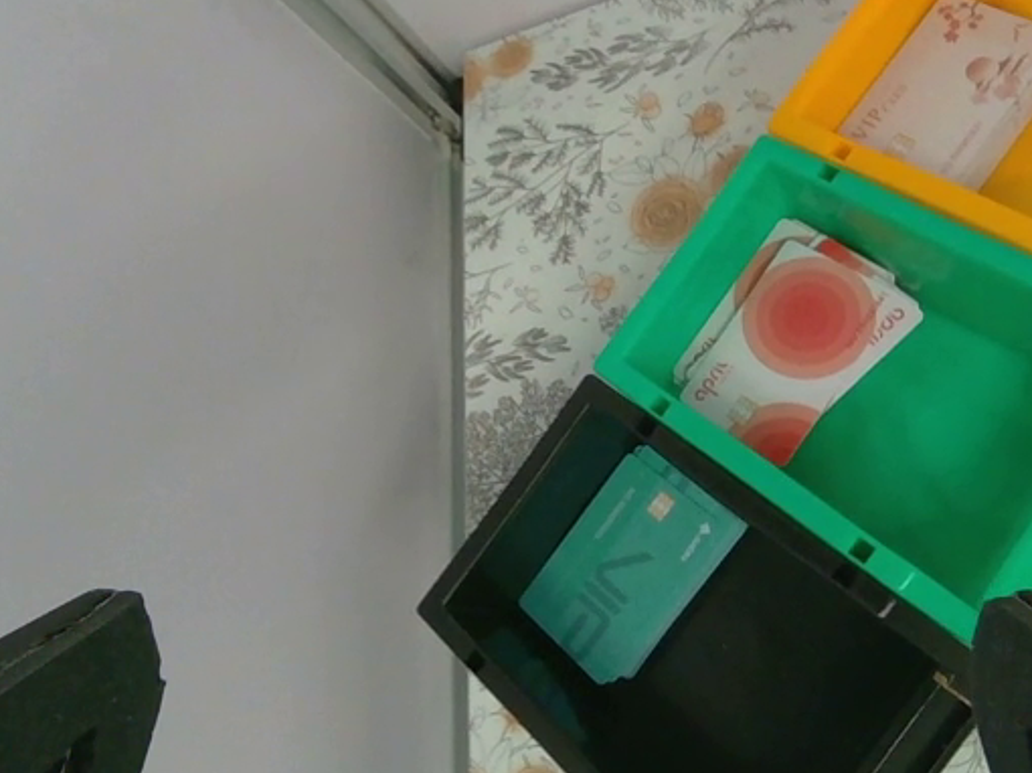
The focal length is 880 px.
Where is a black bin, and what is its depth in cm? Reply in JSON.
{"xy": [782, 689], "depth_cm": 35.7}
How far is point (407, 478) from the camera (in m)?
0.48
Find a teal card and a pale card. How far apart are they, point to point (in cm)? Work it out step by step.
Teal card: pixel (634, 561), depth ≈ 38.0 cm
Pale card: pixel (960, 86), depth ≈ 36.5 cm
Gap across the image ≈ 24.4 cm
Depth gap = 38.0 − 36.5 = 1.5 cm
Distance = √(gap across the image² + depth gap²) = √(24.4² + 1.5²) = 24.4 cm
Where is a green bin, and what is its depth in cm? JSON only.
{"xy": [984, 446], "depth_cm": 35.5}
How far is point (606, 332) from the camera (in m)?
0.45
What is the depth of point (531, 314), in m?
0.47
